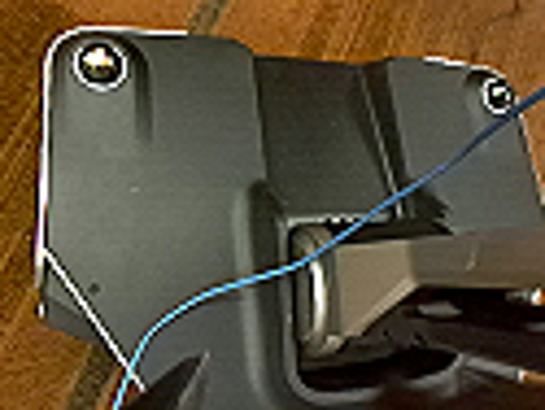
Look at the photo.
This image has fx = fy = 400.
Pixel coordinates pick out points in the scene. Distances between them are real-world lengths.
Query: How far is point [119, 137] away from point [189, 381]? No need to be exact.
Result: I get 14 inches.
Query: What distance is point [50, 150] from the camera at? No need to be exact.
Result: Roughly 15 inches.
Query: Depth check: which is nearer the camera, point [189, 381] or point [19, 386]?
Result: Point [189, 381] is closer to the camera.
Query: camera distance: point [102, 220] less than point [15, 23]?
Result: Yes.
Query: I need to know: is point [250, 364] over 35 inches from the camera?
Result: No.
